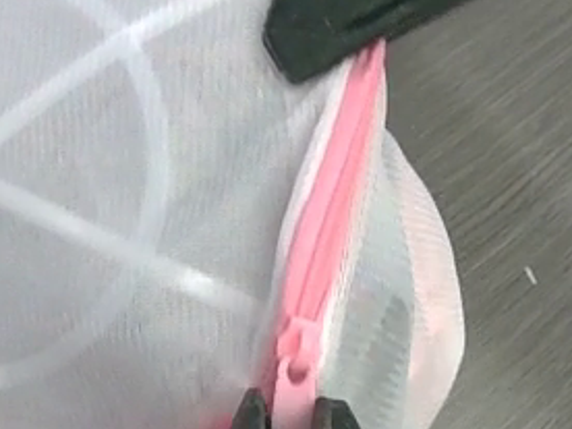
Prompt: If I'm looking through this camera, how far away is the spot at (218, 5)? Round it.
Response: 7 inches

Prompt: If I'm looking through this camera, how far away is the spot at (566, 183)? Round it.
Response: 15 inches

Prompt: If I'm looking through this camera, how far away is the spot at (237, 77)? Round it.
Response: 6 inches

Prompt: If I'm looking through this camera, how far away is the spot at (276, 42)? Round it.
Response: 6 inches

